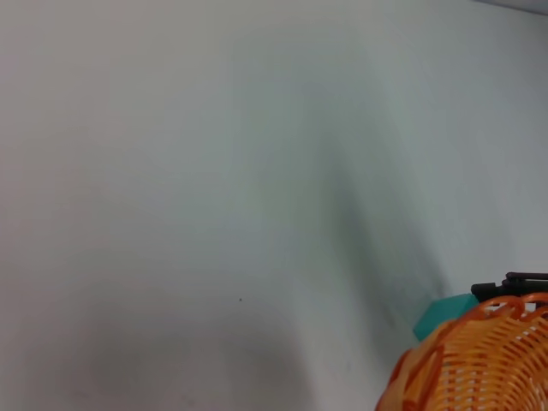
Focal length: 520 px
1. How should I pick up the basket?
Grip it gently by its rim and keep it level so nothing inside falls out.
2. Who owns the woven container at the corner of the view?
The photo doesn't show who owns it.
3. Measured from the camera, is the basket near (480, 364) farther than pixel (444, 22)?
No
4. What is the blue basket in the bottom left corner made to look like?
It's orange, and in the bottom right corner.
